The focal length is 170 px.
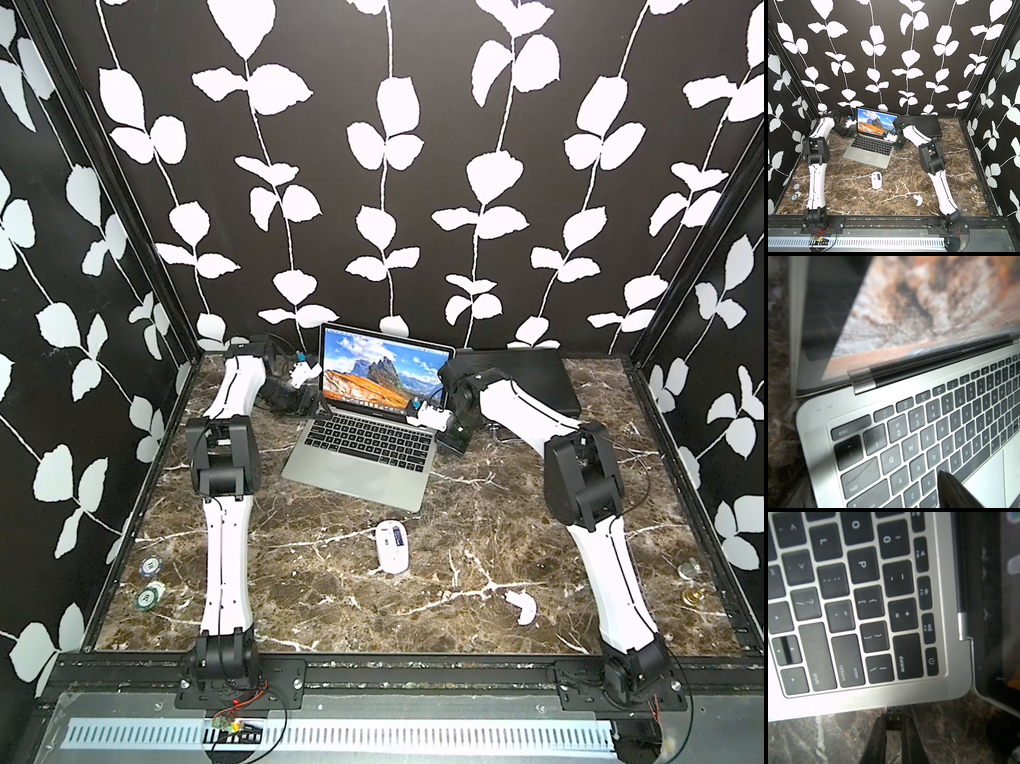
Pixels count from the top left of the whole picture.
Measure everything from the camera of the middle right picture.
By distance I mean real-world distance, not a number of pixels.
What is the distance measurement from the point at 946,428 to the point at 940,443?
0.014 m

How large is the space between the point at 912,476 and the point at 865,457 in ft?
0.158

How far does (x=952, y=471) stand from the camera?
164mm

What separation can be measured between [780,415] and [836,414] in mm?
29

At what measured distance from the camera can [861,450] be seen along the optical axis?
0.340ft

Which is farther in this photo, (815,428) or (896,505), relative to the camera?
(896,505)

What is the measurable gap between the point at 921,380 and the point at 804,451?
94 mm

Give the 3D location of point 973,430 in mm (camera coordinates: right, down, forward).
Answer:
(81, 47, 185)

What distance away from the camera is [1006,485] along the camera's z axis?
0.810ft

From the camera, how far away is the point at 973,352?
0.189 metres

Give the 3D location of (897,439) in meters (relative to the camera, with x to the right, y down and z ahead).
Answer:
(0.002, 0.039, 0.122)

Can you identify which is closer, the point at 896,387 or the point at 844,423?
the point at 844,423

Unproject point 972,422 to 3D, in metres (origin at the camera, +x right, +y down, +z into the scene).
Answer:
(0.079, 0.040, 0.183)

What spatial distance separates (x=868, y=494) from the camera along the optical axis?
10.7 cm

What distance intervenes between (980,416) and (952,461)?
59 millimetres

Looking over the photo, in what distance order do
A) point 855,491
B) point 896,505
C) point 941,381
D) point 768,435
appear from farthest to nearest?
point 941,381
point 896,505
point 855,491
point 768,435

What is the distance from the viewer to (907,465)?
0.128 metres

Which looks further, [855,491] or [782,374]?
[855,491]

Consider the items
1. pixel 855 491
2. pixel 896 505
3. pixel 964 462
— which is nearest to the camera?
pixel 855 491

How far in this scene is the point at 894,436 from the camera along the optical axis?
0.120m

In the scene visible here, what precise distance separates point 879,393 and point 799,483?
6.4 cm

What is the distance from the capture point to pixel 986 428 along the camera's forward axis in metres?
0.201

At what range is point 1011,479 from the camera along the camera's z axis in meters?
0.258
